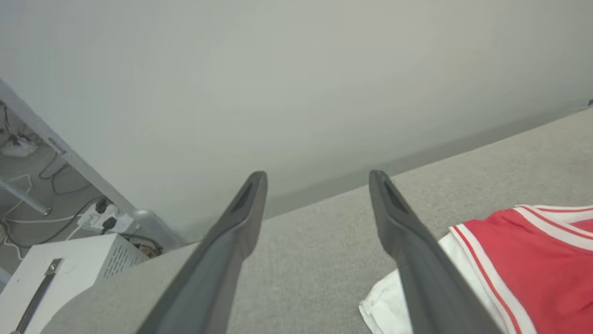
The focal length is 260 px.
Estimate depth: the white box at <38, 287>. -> 54.7 cm
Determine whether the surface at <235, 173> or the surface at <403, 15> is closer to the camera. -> the surface at <403, 15>
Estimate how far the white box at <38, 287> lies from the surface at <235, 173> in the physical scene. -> 49.9 cm
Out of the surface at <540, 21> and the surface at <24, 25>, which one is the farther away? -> the surface at <540, 21>
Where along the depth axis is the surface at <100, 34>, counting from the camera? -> 32.1 cm
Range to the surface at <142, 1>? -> 30.5 cm
